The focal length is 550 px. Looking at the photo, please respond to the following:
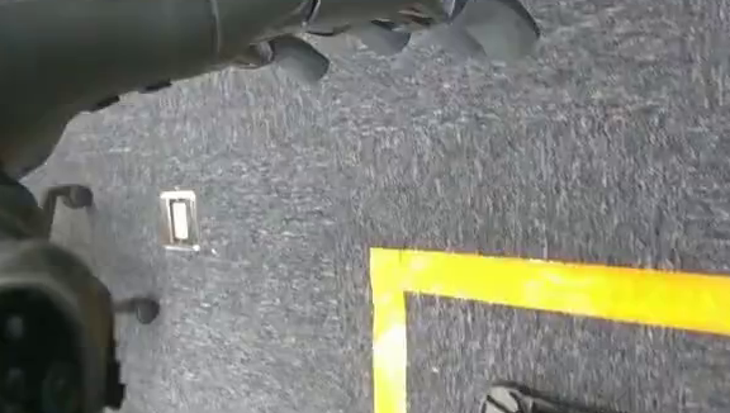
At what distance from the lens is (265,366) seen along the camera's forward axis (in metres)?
0.891

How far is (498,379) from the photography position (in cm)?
63.5

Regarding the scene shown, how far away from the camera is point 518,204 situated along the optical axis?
1.994 feet

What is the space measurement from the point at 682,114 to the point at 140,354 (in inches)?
41.29

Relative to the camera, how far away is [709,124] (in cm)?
48.6

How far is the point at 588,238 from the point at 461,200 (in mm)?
156

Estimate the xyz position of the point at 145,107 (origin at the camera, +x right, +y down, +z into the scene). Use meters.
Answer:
(-0.401, -0.182, 1.030)

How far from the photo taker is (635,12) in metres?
0.521

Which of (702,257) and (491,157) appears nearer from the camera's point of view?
(702,257)

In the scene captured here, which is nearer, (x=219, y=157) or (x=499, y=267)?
(x=499, y=267)

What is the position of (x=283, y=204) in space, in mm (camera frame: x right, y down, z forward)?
(-122, -2, 835)

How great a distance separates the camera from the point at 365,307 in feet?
2.473

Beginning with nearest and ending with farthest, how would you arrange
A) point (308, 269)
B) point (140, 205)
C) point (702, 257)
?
point (702, 257)
point (308, 269)
point (140, 205)

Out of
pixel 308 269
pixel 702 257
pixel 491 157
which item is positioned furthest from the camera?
pixel 308 269

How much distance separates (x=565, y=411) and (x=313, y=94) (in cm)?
52.5

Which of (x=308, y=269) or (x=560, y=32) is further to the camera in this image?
(x=308, y=269)

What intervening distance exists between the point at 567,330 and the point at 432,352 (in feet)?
0.601

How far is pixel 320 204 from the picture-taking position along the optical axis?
31.10 inches

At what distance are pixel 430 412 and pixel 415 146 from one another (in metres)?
0.349

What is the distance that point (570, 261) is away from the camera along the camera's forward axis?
1.882 feet

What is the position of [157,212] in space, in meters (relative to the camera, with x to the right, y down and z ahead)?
(-0.381, 0.012, 1.029)

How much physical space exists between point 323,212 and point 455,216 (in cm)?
21.2

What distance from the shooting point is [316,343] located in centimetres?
81.7
